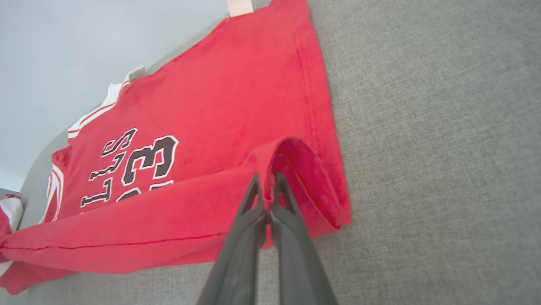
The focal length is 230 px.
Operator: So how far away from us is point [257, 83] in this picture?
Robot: 0.211 metres
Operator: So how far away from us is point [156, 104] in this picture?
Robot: 0.285 metres
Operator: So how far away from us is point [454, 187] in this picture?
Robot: 0.109 metres
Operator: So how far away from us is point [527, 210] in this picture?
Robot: 0.093 metres
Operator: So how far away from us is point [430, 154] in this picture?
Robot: 0.121 metres
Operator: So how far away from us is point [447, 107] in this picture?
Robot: 0.127 metres
